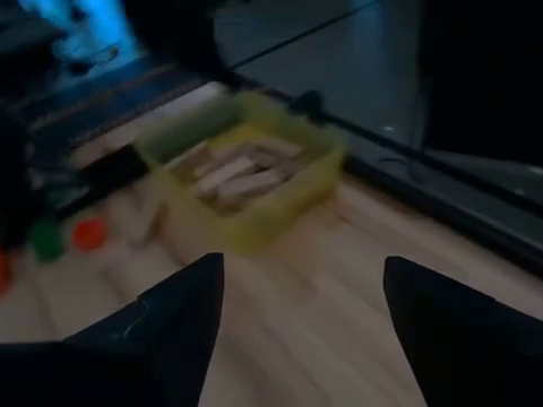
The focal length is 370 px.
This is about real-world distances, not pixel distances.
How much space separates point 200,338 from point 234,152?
1.494ft

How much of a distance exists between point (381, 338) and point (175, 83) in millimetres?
682

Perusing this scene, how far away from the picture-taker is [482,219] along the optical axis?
384 mm

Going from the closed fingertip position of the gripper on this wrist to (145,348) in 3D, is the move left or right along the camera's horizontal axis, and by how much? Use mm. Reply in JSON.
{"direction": "left", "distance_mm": 31}

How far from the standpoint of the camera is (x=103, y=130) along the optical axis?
69.2cm

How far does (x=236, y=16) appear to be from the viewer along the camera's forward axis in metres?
3.772

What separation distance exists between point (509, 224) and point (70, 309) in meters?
1.535

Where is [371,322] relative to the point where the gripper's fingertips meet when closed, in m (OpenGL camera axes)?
(0.082, -0.092, -0.230)

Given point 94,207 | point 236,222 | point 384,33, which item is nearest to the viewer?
point 236,222

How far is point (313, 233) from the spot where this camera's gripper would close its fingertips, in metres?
0.324

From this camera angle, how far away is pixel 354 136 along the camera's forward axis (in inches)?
77.23

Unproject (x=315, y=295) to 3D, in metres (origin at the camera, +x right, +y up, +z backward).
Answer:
(0.044, -0.093, -0.369)

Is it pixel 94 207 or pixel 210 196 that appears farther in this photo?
pixel 94 207

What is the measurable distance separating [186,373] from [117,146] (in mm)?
626

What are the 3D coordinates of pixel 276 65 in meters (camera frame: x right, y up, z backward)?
(0.038, 1.056, -2.801)

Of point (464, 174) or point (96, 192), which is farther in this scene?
point (464, 174)

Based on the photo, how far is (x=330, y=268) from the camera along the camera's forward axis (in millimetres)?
390

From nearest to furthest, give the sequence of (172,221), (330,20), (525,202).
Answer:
(172,221)
(525,202)
(330,20)

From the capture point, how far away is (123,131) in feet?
2.213

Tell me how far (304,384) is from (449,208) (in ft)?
0.804

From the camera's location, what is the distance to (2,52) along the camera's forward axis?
0.714 m

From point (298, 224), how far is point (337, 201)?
0.197 ft

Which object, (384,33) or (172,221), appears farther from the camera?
(384,33)

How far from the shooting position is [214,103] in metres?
0.588

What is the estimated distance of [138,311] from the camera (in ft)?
0.227

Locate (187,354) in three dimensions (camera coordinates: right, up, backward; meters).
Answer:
(-0.017, -0.031, -0.074)

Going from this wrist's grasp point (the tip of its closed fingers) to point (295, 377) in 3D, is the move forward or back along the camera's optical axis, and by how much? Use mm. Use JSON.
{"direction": "forward", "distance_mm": 205}
